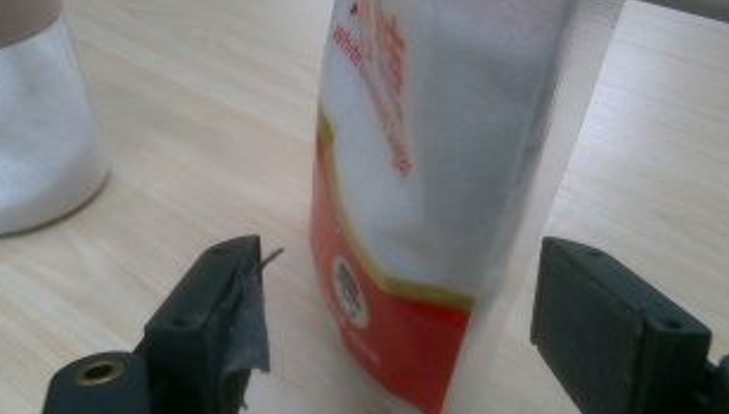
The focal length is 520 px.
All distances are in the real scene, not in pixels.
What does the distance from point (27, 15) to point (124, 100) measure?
130 mm

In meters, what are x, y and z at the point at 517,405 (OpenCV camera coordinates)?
(0.050, 0.066, 0.167)

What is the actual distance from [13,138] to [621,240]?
0.829 feet

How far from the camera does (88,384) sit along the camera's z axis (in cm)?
6.1

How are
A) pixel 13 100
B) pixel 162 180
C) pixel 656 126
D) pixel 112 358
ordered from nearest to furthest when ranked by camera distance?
pixel 112 358
pixel 13 100
pixel 162 180
pixel 656 126

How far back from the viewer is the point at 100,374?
2.56 inches

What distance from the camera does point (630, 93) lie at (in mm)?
343

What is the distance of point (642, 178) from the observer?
0.272 metres

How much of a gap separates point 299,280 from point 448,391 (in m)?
0.082

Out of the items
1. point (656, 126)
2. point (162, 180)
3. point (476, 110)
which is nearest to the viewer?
point (476, 110)

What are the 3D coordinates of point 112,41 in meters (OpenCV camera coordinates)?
(-0.174, -0.114, 0.355)

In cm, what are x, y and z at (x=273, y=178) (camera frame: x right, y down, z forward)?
(-4.5, -1.3, 25.1)

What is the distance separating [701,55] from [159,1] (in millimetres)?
421

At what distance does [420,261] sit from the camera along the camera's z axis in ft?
0.375

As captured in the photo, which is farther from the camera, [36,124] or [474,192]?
[36,124]

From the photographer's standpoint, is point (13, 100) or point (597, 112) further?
point (597, 112)

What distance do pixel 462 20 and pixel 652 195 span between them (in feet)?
0.731

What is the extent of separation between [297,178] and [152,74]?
0.142m

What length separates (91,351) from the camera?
17.2 cm

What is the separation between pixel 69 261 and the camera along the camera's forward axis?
20.2cm

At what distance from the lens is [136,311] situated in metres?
0.186

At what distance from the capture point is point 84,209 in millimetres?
225

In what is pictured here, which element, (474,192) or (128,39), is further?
(128,39)
